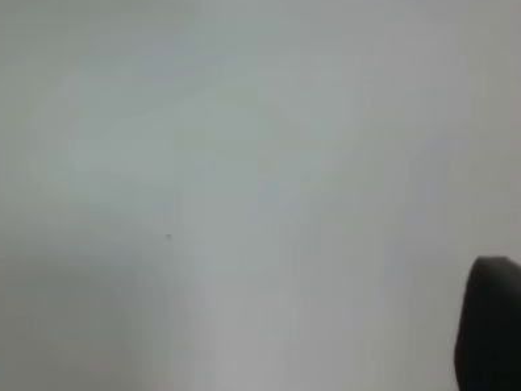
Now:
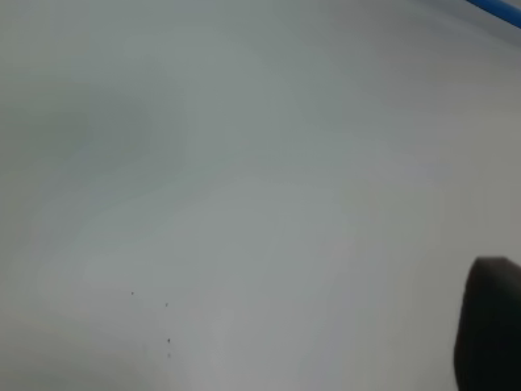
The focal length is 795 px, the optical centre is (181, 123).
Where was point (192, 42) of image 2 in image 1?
out of view
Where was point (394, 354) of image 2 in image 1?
[400, 246]
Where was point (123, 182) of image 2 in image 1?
[109, 68]
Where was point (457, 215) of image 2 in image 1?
[475, 97]
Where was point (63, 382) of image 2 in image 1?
[54, 280]
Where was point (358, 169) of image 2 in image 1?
[369, 48]
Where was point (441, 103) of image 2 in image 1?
out of view
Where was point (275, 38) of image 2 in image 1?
out of view
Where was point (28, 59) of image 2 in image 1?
out of view
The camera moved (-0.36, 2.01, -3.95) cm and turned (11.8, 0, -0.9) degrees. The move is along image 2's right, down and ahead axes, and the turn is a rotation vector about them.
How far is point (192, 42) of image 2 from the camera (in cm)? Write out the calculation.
In image 1: out of view, so can't triangulate
Estimated depth ≈ 43.6 cm
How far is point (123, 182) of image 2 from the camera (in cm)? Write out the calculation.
In image 1: (109, 68)
Lens distortion: small
Corrected for the turn = (109, 68) rotated by (-11.8, 0, 0.9) degrees = (108, 231)
Parallax in y = 231 - 182 = 49 px
Pixels from centre = 231 - 123 = 108 px
Depth = (focal length · move down - pixels from centre · move ahead) / parallax = (795 · 2.01 - 108 · (-3.95)) / 49 = (1597.95 - (-426.6)) / 49 = 2024.55 / 49 = 41.3 cm
